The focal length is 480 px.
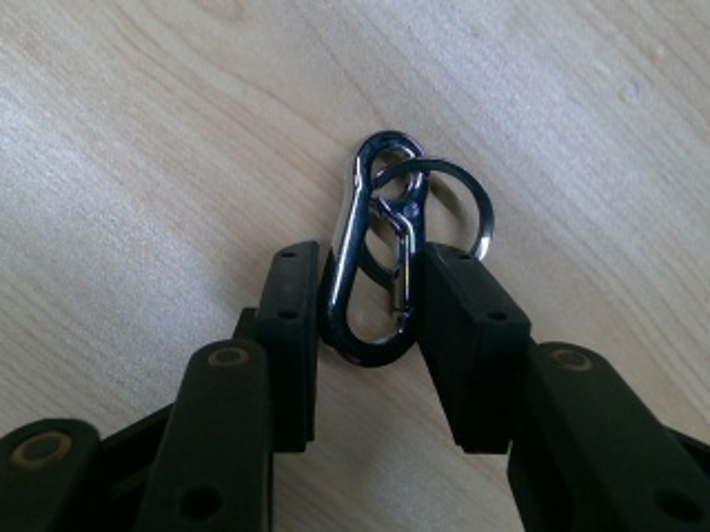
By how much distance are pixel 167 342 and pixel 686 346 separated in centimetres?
12.6

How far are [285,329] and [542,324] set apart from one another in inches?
2.85

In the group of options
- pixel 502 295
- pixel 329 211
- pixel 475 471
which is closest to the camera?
pixel 502 295

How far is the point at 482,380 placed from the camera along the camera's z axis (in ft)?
0.24

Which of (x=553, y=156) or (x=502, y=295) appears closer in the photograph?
(x=502, y=295)

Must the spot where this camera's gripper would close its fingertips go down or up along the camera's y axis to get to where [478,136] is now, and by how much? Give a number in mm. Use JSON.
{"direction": "up", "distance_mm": 35}

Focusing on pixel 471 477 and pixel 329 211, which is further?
pixel 471 477

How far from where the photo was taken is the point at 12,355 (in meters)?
0.10

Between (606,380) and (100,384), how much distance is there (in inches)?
3.94

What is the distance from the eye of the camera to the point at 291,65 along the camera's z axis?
0.327 ft

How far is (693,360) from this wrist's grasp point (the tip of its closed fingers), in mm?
84

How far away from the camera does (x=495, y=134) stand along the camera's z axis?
0.11m

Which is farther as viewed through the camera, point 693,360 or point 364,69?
point 693,360

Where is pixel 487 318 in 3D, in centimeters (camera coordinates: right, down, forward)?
(1.9, 0.8, 7.1)

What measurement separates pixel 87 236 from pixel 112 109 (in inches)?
1.07

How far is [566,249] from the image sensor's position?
0.12 m

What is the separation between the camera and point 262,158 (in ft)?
0.34

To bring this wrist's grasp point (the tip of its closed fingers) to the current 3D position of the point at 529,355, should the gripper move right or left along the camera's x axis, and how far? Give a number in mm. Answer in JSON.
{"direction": "right", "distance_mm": 22}

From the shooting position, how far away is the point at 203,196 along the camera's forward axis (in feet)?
0.34

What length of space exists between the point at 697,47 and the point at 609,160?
3.1 centimetres

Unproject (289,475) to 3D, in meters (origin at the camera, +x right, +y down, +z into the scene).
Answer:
(-0.016, 0.051, 0.116)

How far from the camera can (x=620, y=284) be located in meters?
0.12

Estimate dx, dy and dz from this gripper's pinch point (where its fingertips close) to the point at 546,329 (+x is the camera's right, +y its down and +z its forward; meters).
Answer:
(0.043, 0.009, 0.005)

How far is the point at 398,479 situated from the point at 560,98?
0.10 meters

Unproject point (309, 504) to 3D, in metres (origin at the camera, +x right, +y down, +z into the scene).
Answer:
(-0.011, 0.059, 0.118)

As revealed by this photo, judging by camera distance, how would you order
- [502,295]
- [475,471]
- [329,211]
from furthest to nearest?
[475,471]
[329,211]
[502,295]

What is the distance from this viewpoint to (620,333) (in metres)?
0.12
